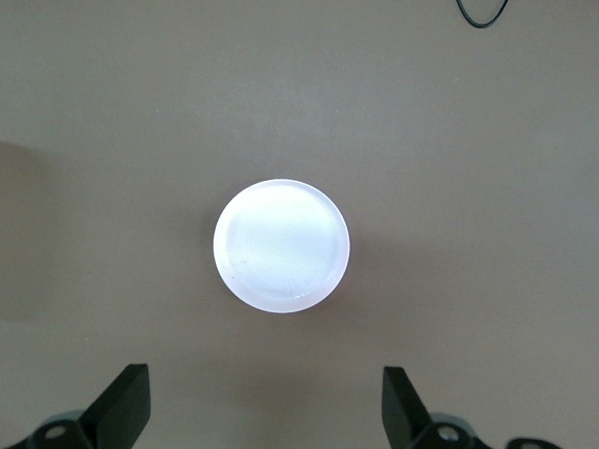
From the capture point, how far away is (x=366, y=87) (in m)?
0.529

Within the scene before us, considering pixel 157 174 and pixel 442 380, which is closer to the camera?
pixel 157 174

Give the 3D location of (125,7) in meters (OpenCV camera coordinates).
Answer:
(-0.227, -0.284, 0.519)

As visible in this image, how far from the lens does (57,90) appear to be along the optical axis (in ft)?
1.751

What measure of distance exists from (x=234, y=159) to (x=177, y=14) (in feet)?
0.658

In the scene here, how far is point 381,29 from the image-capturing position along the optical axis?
0.519m

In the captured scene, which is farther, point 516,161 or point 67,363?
point 67,363

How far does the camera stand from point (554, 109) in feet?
1.738

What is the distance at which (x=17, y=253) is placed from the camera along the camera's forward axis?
565 mm

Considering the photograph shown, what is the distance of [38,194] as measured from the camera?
55.3cm

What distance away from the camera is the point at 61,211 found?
55.6 cm

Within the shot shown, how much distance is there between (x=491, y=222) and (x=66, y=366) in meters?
0.656

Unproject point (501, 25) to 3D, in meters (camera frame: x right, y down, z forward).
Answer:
(0.262, -0.258, 0.517)

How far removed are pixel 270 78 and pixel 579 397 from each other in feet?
2.109

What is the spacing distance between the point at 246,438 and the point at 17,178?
50.5cm

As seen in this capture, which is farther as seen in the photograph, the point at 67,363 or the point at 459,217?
the point at 67,363

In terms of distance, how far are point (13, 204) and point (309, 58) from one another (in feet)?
1.511

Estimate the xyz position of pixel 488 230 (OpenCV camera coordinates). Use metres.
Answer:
(0.263, 0.009, 0.553)

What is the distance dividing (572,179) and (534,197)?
5.6 centimetres

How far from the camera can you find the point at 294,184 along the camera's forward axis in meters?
0.534

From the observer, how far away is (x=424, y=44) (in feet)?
1.709
